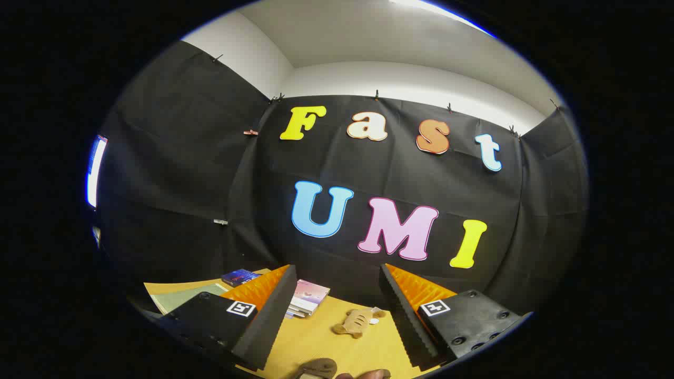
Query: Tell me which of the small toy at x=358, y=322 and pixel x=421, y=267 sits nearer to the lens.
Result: The small toy at x=358, y=322.
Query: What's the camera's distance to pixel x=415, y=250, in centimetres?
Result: 76.7 cm.
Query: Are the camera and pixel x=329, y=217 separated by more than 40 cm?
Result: Yes.
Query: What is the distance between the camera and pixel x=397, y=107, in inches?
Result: 37.5 in.
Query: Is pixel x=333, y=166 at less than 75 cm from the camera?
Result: No.
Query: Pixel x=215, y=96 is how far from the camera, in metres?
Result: 0.775 m.
